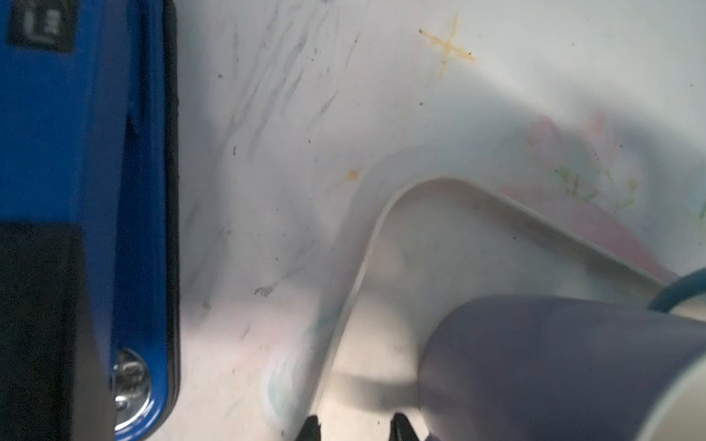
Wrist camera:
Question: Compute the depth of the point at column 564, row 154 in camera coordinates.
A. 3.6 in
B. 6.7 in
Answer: B.

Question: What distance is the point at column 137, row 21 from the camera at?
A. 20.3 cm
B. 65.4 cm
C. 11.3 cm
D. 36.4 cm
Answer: C.

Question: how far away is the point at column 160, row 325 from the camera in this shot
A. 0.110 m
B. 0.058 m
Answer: A.

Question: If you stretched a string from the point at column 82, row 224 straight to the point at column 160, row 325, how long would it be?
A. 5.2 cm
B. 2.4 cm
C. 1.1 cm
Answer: A.

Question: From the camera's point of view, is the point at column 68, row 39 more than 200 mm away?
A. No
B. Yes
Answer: A.

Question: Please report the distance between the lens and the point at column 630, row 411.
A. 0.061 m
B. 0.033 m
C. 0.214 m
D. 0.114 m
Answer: A.

